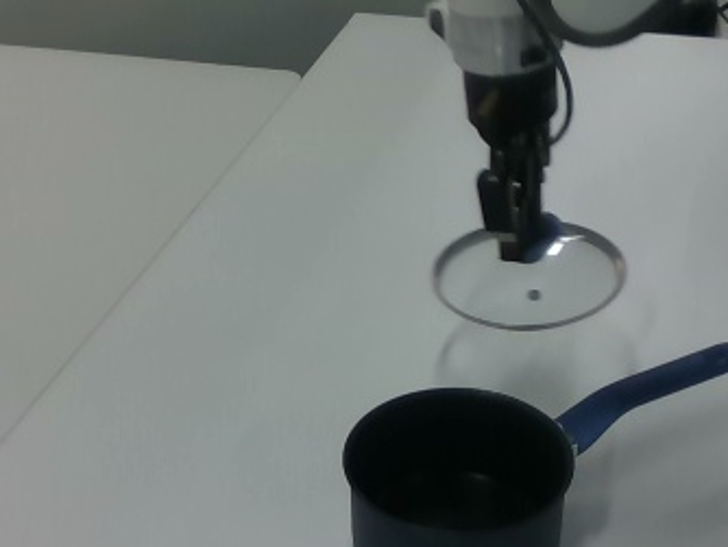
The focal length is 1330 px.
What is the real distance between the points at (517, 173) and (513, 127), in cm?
4.6
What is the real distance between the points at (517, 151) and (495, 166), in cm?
2.5
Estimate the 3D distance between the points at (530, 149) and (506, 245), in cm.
8.5
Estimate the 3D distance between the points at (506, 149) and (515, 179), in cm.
3.6
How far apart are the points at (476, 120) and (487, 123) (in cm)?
1.2
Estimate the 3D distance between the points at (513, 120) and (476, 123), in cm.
3.4
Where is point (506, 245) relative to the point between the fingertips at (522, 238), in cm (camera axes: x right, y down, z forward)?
-2.0, 1.0, -4.0
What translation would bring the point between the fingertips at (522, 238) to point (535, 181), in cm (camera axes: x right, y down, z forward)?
1.0, -4.9, -0.7
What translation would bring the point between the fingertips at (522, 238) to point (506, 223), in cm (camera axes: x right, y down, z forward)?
-2.6, -0.5, -7.2
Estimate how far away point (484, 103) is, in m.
1.06
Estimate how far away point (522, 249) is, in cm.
113.3
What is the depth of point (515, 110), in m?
1.05
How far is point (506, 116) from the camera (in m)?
1.06
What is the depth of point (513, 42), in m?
1.01
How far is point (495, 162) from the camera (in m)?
1.08
